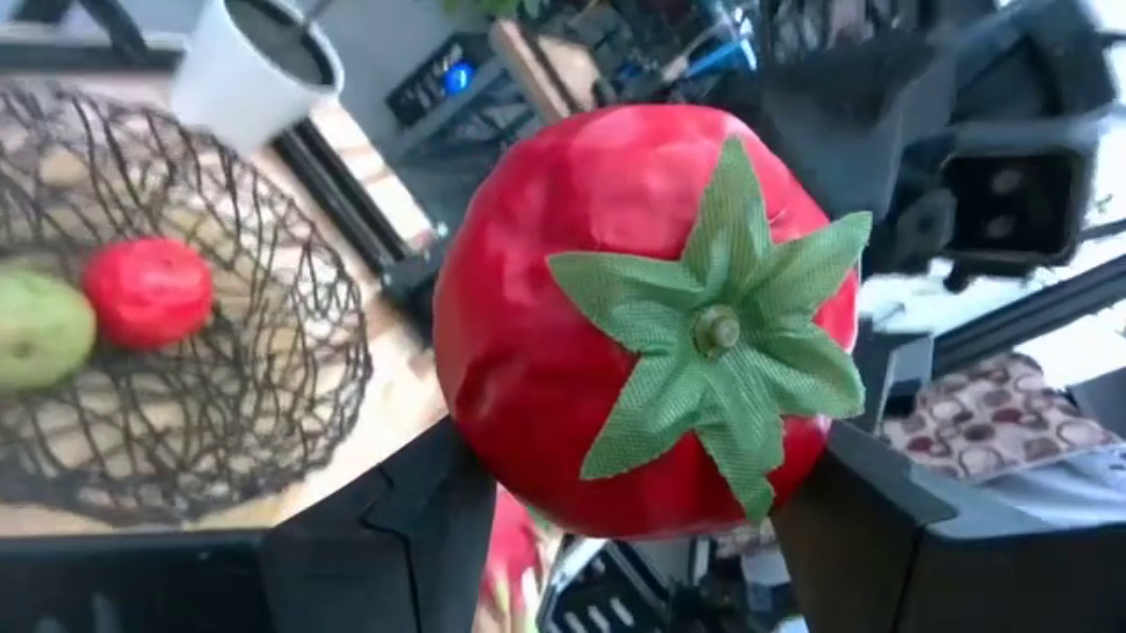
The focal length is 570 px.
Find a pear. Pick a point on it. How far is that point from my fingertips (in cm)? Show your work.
Where the fingertips would meet: at (621, 422), depth: about 11.0 cm
Pear: at (36, 329), depth: about 32.9 cm
Ahead = object depth - fingertip depth = 32.9 - 11.0 = 21.9 cm
Right of the fingertips: about -32.1 cm
Down from the fingertips: about -1.5 cm
Straight-line distance = sqrt(ahead^2 + right^2 + down^2) = sqrt(21.9^2 + (-32.1)^2 + (-1.5)^2) = 38.9 cm
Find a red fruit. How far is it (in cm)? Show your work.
Position in the image: (150, 291)
Opposite edges: (138, 239), (162, 347)
Size in pixels = sqrt((162 - 138)^2 + (347 - 239)^2) = 111 px
Actual size: about 8.0 cm
Depth = focal length * actual size / size in pixels = 570 * 8.0 / 111 = 41.1 cm
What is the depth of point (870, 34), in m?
0.20
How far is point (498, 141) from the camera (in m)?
3.05
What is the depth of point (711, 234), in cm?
7.3
